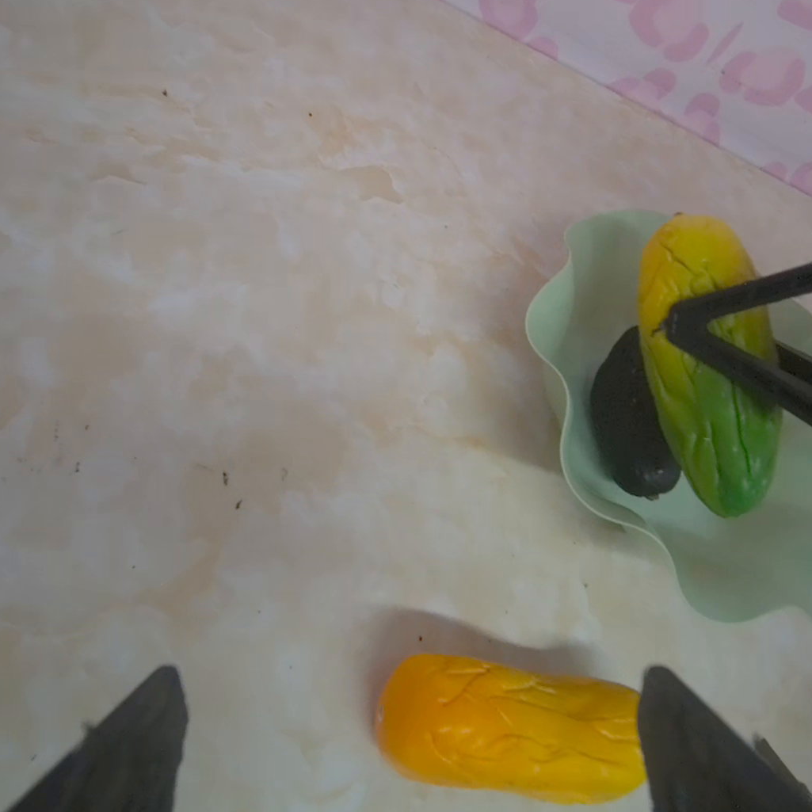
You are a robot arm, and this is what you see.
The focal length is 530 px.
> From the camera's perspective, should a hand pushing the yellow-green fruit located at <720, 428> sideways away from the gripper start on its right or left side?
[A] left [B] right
A
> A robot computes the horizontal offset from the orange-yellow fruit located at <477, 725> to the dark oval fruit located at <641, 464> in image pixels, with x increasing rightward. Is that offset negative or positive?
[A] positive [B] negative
A
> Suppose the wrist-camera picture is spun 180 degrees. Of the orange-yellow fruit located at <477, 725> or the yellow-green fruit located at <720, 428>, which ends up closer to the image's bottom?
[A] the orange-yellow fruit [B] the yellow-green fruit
B
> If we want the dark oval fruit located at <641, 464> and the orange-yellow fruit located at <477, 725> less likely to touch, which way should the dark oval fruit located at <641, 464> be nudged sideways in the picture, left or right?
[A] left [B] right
B
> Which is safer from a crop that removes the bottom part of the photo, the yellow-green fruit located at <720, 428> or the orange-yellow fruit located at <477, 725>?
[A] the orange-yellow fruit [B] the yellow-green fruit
B
